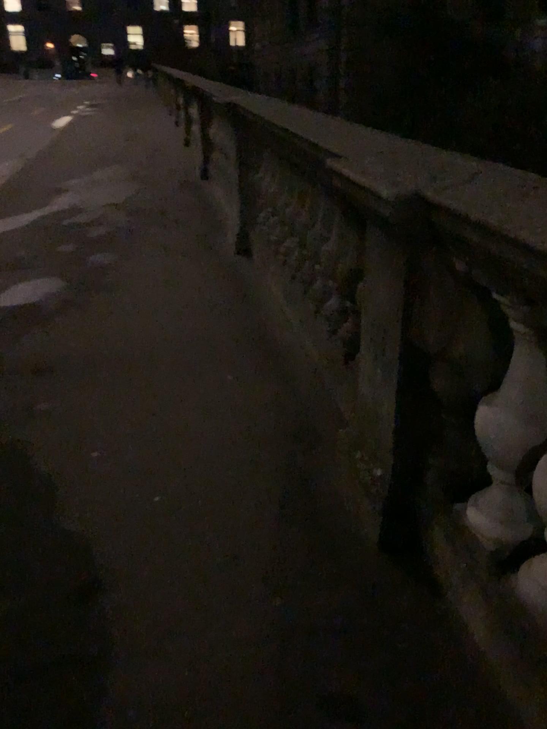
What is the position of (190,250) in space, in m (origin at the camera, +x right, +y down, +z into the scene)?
(-0.66, -0.86, 4.90)

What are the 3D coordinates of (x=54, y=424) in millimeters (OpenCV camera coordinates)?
(-931, 289, 2584)

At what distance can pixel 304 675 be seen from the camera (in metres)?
1.47

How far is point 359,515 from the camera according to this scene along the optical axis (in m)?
1.96

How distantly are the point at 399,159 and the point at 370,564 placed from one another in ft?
4.04

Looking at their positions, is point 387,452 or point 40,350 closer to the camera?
point 387,452

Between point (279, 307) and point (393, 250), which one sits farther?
point (279, 307)

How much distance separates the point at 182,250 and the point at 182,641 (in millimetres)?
3756

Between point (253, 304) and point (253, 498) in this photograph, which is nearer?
point (253, 498)

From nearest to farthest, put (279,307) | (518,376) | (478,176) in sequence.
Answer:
(518,376)
(478,176)
(279,307)

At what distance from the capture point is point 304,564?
181cm

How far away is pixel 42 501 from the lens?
2.12 meters

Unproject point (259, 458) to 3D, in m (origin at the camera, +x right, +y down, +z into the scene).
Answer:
(-0.05, 0.39, 2.30)

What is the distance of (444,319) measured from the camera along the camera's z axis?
164 centimetres

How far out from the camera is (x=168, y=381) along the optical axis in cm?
289

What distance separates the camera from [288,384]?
2816 millimetres

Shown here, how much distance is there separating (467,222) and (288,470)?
1.27 meters

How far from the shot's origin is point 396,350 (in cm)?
169

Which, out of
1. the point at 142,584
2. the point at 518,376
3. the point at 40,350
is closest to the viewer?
the point at 518,376

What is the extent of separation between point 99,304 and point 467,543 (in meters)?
2.93

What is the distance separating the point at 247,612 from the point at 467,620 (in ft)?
1.88

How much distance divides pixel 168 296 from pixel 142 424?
5.11 ft

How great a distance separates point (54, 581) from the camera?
5.87 feet
